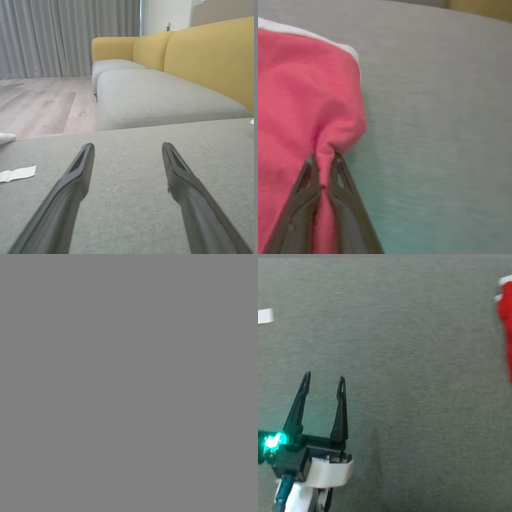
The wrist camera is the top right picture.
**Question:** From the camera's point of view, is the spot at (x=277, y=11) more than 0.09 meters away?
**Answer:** Yep.

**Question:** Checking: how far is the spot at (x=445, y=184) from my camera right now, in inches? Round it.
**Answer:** Approx. 7 inches.

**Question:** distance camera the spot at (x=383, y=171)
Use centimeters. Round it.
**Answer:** Approx. 16 centimeters.

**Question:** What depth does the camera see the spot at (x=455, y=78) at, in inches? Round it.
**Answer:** Approx. 9 inches.

